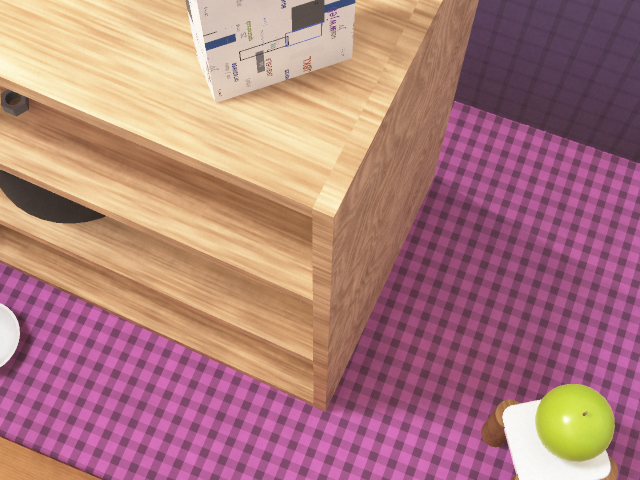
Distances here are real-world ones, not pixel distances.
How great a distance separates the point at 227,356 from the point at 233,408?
0.055 meters

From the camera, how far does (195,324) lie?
103.4 centimetres

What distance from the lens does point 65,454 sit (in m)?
0.992

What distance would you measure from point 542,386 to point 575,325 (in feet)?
0.264

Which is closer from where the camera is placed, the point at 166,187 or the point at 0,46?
the point at 0,46

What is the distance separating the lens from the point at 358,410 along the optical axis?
1012 mm

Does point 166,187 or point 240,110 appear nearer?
point 240,110

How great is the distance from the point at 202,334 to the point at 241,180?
48.9 cm

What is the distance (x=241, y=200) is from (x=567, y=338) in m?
0.472

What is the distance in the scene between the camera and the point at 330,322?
73.9cm

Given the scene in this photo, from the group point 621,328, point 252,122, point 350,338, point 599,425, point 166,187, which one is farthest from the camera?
point 621,328

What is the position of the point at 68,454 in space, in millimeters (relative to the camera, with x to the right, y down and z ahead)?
(-261, 222, 992)

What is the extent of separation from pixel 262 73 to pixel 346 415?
52.5cm

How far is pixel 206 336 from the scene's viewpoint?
1028mm

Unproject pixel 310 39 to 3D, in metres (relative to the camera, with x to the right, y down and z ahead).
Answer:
(-0.006, -0.117, 0.560)

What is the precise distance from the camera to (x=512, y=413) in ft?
3.019

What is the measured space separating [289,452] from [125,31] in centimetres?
53.4

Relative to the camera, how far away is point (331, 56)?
0.585 m

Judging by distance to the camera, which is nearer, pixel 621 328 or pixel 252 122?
pixel 252 122

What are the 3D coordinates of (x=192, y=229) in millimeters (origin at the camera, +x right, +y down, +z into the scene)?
(-97, -8, 726)

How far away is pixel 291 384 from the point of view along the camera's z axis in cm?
100.8

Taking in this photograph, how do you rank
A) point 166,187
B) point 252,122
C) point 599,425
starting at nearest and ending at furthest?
1. point 252,122
2. point 166,187
3. point 599,425

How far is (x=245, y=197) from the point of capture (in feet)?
2.417
